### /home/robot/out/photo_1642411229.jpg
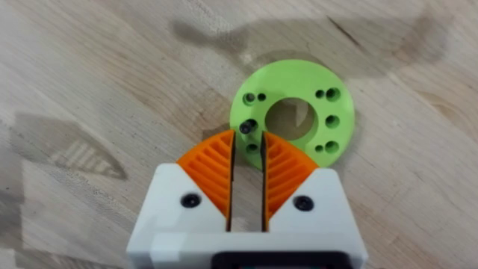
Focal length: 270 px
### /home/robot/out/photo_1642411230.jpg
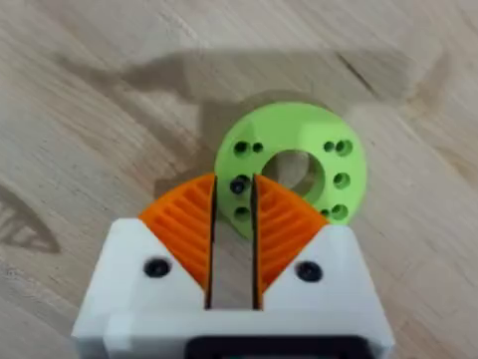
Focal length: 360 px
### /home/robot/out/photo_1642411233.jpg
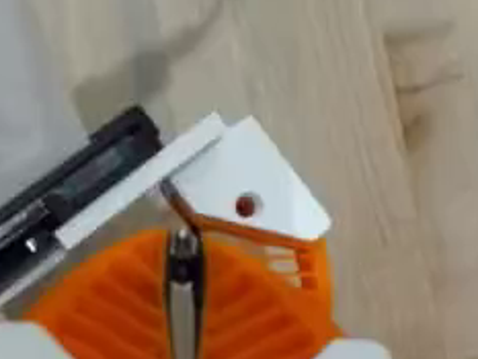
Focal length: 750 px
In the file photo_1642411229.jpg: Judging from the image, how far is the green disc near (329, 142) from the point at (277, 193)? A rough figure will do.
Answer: 4 inches
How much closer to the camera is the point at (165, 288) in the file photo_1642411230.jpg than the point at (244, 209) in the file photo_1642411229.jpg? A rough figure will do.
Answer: 5 inches
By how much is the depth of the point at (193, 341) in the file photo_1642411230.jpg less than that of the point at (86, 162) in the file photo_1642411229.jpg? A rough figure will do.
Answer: 6 inches
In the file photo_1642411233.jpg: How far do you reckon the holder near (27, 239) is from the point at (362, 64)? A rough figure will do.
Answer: 11 inches
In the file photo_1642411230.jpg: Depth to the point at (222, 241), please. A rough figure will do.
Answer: 9 inches
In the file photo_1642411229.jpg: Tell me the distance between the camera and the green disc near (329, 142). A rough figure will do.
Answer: 8 inches
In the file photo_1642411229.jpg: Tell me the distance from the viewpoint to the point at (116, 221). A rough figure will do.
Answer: 10 inches
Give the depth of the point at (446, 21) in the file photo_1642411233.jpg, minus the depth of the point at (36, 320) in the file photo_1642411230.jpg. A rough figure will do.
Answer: 10 inches
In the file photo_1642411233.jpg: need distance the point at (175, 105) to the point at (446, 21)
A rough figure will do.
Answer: 7 inches
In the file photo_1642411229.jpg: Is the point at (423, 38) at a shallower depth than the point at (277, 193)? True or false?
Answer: false
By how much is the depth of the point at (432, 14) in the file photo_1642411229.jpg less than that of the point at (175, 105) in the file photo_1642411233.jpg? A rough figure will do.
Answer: 10 inches
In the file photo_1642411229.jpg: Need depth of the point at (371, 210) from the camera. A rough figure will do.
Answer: 9 inches
